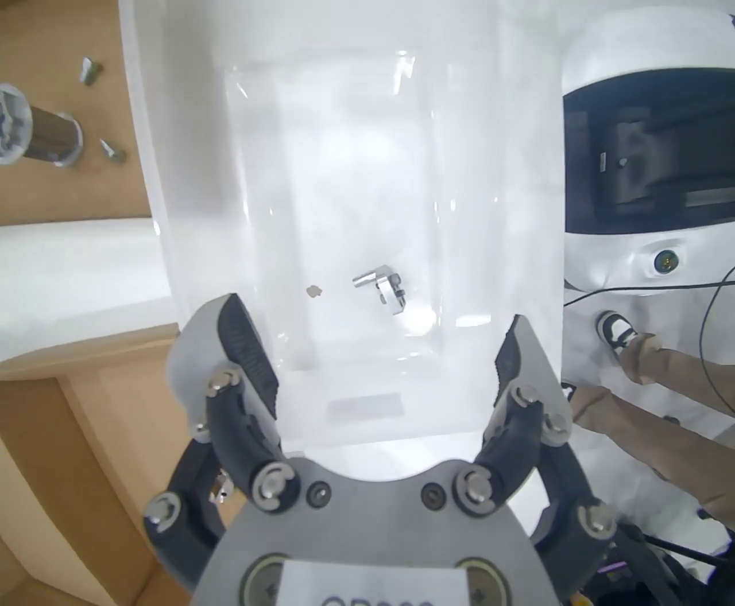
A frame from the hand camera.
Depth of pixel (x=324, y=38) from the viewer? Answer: 210 millimeters
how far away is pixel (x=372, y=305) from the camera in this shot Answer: 262 millimeters
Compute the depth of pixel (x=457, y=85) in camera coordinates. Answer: 222 millimeters
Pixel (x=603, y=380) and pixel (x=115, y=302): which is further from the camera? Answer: pixel (x=603, y=380)
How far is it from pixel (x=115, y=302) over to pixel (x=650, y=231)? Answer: 839 millimeters
